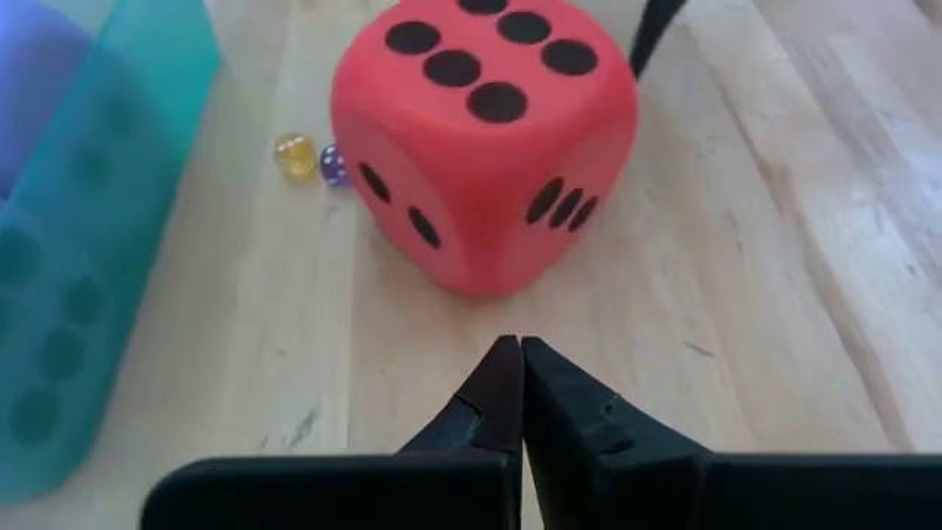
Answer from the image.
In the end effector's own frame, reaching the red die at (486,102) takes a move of 0.7 cm to the left, 5.4 cm up and 4.1 cm forward.
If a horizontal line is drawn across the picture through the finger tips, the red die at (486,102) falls above it.
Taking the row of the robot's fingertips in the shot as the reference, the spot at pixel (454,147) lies above it.
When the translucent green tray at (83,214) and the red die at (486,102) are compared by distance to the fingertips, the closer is the red die.
